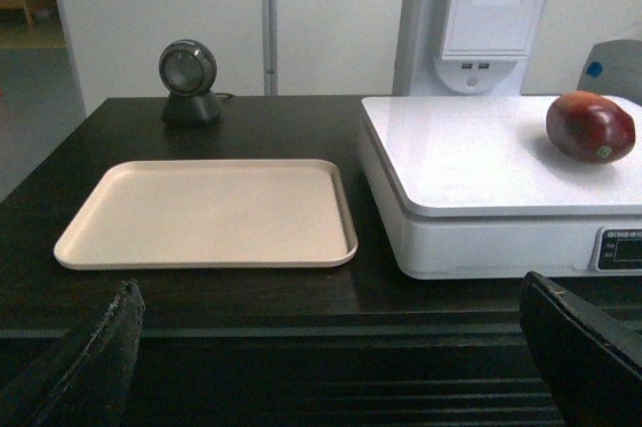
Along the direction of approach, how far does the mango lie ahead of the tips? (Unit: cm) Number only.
30.0

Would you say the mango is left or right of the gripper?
right

